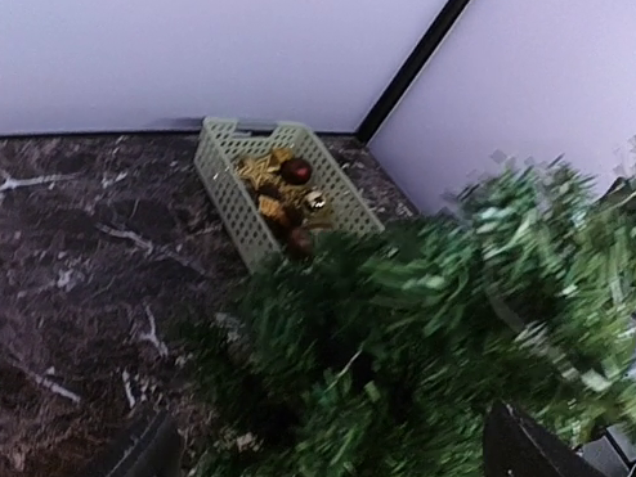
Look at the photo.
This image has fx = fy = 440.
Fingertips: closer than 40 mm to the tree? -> no
